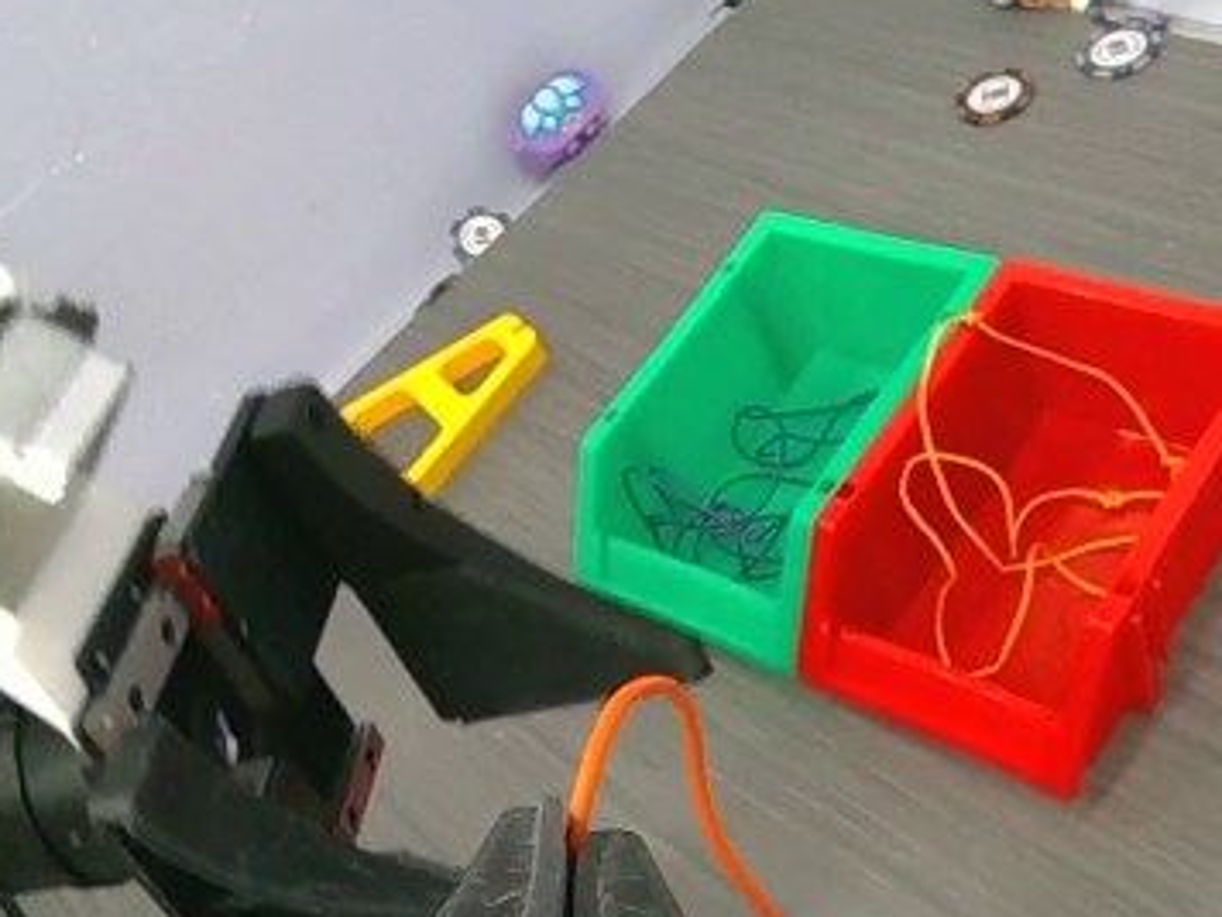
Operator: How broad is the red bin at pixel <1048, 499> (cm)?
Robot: That'd be about 12.8 centimeters.
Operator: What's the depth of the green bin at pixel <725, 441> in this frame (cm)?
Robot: It's about 67.7 centimeters away.
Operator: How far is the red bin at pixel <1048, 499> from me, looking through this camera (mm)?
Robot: About 608 millimeters.
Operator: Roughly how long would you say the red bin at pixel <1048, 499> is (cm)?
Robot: 18.4 centimeters.
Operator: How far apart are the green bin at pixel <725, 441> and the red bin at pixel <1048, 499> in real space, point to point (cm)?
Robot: ~14.8 centimeters
